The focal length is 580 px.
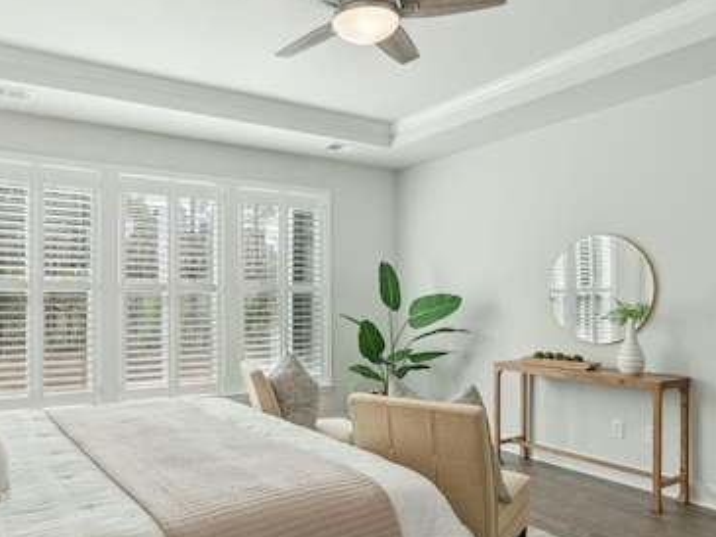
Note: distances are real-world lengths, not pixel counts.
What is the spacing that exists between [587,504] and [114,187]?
4104mm

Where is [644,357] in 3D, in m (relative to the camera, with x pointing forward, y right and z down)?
(4.08, 1.88, 0.61)

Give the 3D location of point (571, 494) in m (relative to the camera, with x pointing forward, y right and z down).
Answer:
(3.97, 1.41, 1.53)

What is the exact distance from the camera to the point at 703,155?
403 cm

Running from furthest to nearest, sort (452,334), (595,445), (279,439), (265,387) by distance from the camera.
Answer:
(452,334) → (595,445) → (265,387) → (279,439)

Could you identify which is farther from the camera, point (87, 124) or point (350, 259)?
point (350, 259)

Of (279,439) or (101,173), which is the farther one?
(101,173)

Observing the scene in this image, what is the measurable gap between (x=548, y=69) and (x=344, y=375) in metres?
3.25

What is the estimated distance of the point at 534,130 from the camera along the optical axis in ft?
16.5

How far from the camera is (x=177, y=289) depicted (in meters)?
4.78

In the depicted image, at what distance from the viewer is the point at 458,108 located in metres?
4.78

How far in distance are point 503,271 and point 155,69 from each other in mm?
3244

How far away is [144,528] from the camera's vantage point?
1.55m

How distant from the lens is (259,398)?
371 centimetres

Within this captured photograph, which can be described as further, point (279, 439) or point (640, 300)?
point (640, 300)

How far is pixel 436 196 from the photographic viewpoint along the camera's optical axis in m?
5.89

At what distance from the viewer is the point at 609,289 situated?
14.6 ft

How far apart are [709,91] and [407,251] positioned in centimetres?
293

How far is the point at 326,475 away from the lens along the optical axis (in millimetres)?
2036

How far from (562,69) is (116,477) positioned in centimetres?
363

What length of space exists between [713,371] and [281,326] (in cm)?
332

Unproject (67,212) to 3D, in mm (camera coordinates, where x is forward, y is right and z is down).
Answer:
(4305, -2258, -430)

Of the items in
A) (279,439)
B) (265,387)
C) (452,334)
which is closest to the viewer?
(279,439)
